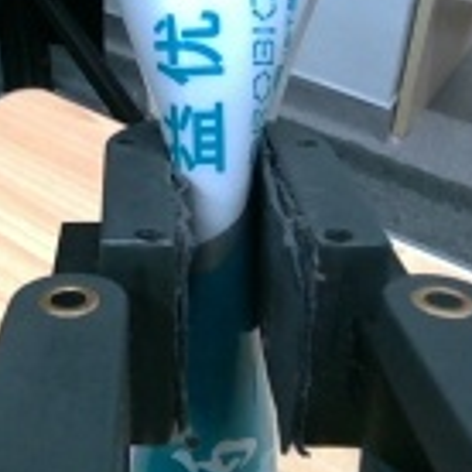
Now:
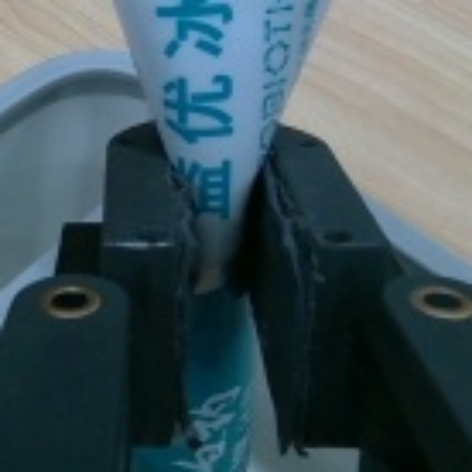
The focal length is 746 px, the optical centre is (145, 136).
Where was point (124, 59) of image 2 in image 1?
hidden
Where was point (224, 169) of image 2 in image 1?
moved
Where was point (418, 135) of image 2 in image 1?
hidden
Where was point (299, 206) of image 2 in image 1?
on the gripper
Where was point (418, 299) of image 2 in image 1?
on the gripper
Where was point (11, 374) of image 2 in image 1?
on the gripper
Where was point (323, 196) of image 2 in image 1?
on the gripper
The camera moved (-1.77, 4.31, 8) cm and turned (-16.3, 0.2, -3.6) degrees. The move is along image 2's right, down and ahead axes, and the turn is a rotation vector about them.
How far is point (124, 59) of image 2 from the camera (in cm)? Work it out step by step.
Match in image 1: hidden, so can't triangulate
Depth ~ 15.9 cm
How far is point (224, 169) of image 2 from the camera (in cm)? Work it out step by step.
Match in image 1: it moved, so can't triangulate
Depth ~ 9.0 cm
